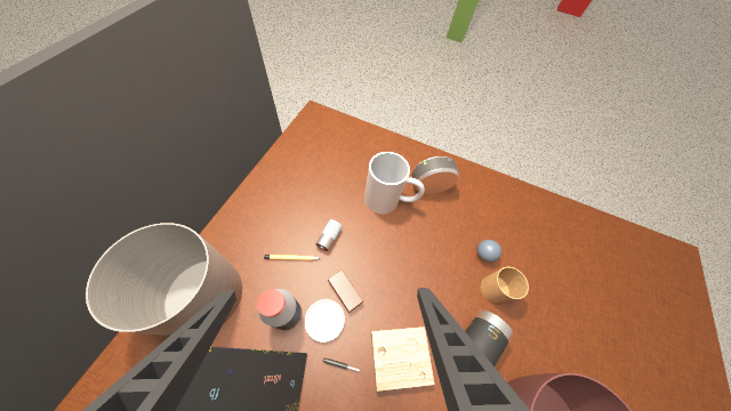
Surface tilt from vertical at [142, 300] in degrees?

2

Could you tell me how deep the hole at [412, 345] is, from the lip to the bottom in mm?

5

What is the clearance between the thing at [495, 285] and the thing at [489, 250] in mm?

19

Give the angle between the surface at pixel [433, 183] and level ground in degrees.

90

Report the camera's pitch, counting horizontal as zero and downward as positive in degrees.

61

